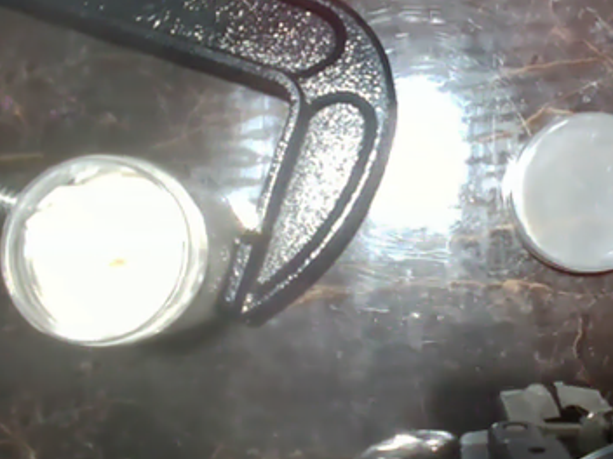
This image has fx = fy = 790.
Relative to the camera, the spot at (538, 207) sits at a depth of 31 centimetres.
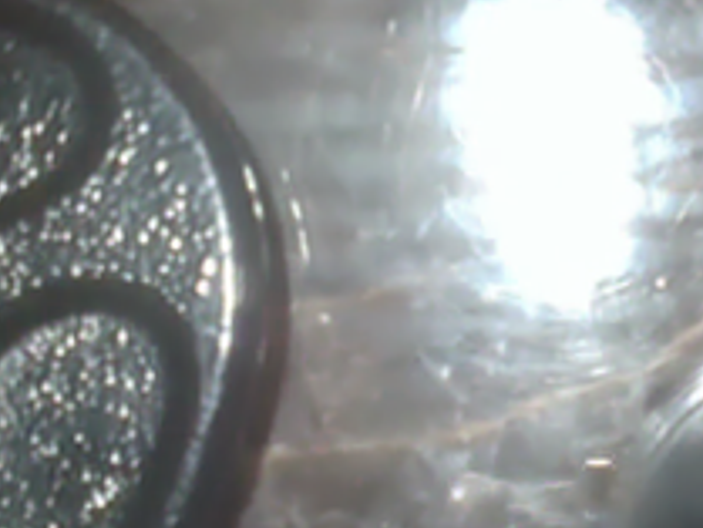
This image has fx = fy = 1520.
Relative to the camera, the spot at (664, 237) sits at a depth of 21 centimetres.
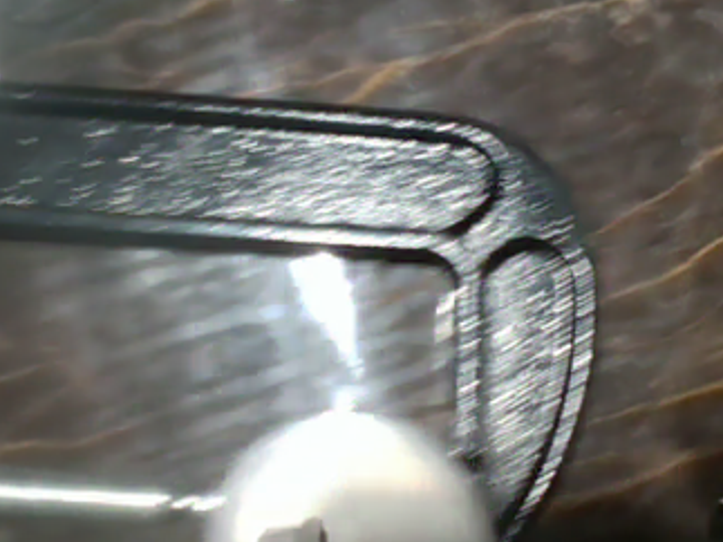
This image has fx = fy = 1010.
Relative to the camera, the spot at (399, 260) sits at a depth of 32 centimetres.
